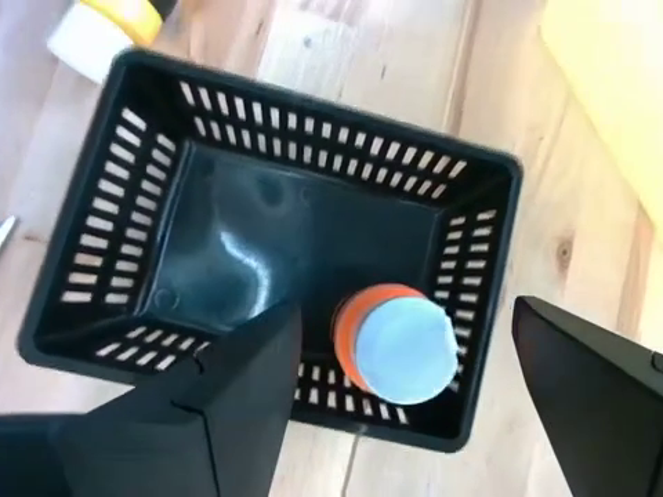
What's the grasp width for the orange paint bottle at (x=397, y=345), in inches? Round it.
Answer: 1 in.
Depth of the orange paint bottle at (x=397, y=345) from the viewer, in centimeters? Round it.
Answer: 11 cm.
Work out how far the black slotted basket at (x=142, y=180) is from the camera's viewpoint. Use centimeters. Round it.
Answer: 18 cm.
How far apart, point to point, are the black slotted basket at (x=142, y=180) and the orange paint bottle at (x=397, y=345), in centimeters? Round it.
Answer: 13 cm.
